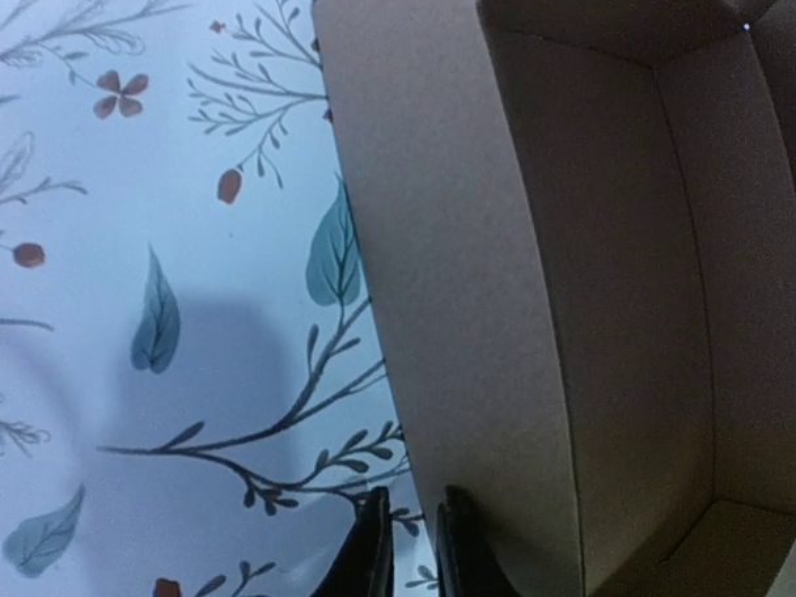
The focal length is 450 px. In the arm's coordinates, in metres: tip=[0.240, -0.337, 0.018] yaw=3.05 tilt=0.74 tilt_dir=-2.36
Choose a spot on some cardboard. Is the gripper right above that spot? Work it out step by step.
Cardboard: pixel (589, 157)
Spot straight below the gripper: (382, 484)
Offset right in the picture ≈ 0.070 m
Offset up in the picture ≈ 0.097 m
Picture right, in the arm's axes = (cos(yaw), sin(yaw)) = (cos(3.05), sin(3.05)) = (-0.996, 0.091)
Picture up, in the arm's axes = (-sin(yaw), cos(yaw)) = (-0.091, -0.996)
Move = offset right × picture right + offset up × picture up = 0.070 × (-0.996, 0.091) + 0.097 × (-0.091, -0.996) = (-0.079, -0.090) m
Goal = tip + move = (0.240, -0.337) + (-0.079, -0.090) = (0.161, -0.427) m
Distance to move = √((-0.079)² + (-0.090)²) = 0.120 m
Lined up (within 0.02 m)? 0.120 ≥ 0.02, so no
